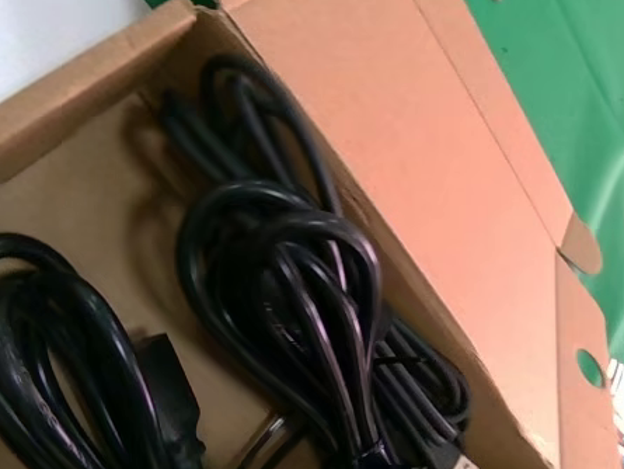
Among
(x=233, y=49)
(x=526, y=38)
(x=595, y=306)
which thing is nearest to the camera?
(x=233, y=49)

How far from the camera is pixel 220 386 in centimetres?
20.5

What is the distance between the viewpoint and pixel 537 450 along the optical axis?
0.755 feet

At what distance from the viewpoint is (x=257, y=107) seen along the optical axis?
172 millimetres

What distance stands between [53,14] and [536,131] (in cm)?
31.0

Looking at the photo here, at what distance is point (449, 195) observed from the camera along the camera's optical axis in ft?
0.817

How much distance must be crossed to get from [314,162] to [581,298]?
0.256 meters

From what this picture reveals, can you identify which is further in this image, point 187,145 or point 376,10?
point 376,10

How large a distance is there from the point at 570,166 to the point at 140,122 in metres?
0.326

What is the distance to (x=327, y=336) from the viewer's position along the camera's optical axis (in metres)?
0.145

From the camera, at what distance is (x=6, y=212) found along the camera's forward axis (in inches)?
6.72

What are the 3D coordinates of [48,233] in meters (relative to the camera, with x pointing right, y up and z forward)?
(-0.083, 0.000, 0.177)

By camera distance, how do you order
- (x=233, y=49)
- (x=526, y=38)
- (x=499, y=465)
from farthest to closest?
(x=526, y=38) → (x=499, y=465) → (x=233, y=49)

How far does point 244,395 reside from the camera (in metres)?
0.211

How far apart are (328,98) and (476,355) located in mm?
114

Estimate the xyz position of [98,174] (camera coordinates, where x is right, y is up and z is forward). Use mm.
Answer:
(-72, 20, 190)

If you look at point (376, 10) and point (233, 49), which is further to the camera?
point (376, 10)

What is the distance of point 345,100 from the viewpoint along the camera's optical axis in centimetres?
20.9

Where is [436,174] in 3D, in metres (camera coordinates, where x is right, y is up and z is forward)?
(0.056, 0.026, 0.247)

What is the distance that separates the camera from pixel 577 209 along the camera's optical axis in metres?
0.402

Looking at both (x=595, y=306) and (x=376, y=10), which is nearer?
(x=376, y=10)

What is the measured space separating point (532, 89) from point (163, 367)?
0.325 m

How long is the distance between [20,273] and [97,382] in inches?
1.58
